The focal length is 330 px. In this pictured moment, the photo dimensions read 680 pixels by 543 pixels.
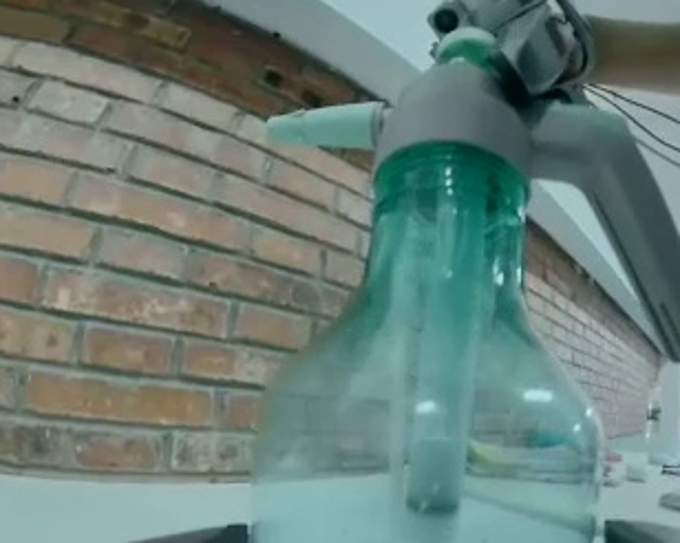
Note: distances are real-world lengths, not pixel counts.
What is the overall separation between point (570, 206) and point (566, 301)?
371 mm

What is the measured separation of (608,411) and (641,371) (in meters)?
0.809

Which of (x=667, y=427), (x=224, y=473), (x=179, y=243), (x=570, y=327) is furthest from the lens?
(x=667, y=427)

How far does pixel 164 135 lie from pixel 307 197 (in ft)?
0.742

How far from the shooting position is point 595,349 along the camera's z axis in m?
1.081

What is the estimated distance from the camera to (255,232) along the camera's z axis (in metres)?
0.504

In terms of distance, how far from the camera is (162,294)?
0.422 metres

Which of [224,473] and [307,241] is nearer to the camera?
[224,473]

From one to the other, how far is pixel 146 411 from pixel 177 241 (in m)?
0.212

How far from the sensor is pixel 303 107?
596 millimetres

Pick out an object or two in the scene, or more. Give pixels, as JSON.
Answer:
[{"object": "clear green spray bottle", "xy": [420, 464]}]

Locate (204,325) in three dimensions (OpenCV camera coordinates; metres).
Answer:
(-0.176, 0.063, 0.436)

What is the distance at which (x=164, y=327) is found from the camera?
41.2 centimetres

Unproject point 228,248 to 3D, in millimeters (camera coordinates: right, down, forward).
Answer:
(-152, -34, 479)

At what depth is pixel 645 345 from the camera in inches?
62.96

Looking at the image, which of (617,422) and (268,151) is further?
(617,422)

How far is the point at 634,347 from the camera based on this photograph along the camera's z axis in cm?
144.2

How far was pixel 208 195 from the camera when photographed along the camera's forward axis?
1.584 ft
